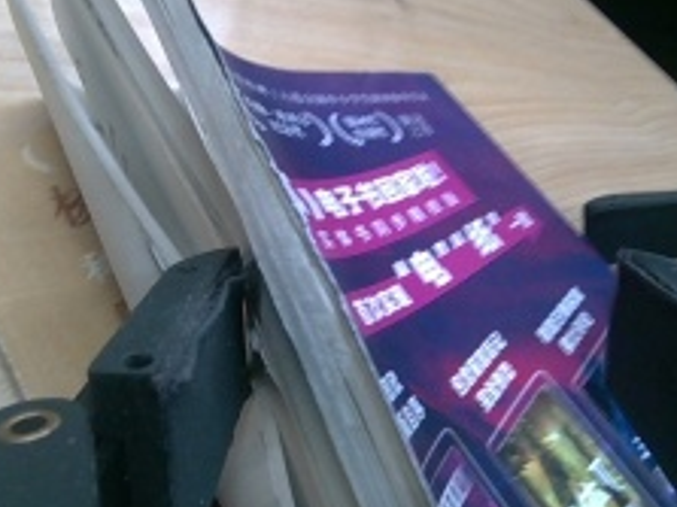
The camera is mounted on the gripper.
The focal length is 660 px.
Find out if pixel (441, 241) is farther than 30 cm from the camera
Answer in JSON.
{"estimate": false}

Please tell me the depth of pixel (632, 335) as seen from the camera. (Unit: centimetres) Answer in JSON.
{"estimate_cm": 9.5}

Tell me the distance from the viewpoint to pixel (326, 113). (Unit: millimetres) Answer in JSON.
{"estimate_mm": 199}

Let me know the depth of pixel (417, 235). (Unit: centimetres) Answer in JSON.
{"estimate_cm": 17.9}

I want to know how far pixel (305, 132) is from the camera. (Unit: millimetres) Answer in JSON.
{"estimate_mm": 186}

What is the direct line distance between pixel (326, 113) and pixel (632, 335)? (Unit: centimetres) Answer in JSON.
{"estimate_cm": 12.6}

